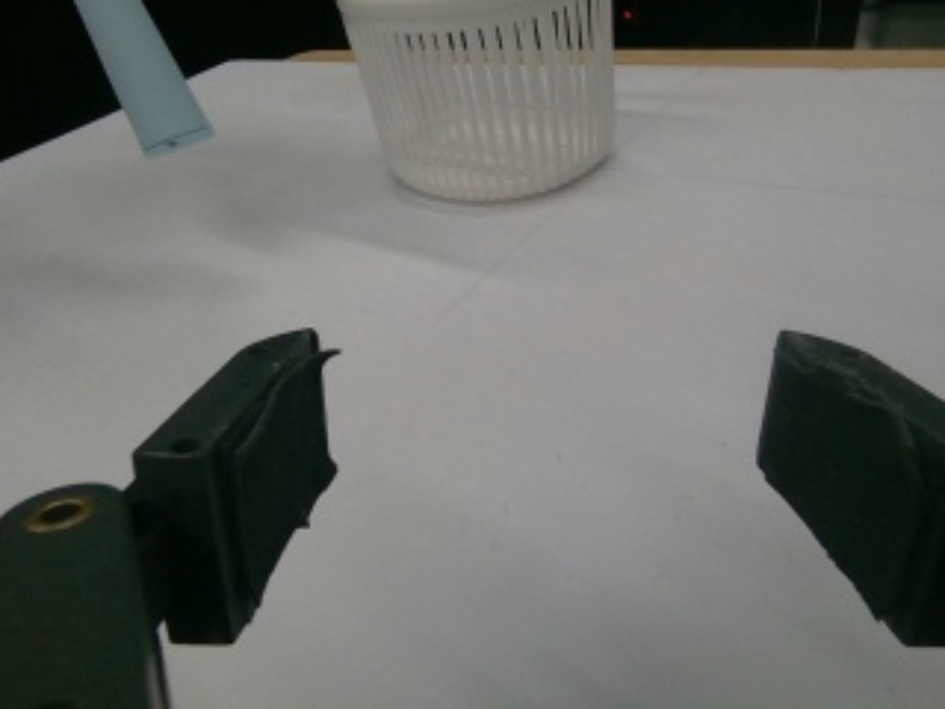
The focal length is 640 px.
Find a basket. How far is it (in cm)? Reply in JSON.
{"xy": [485, 72], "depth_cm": 27.3}
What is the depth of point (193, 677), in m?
0.151
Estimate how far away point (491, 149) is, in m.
0.291
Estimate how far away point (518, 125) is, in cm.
28.7
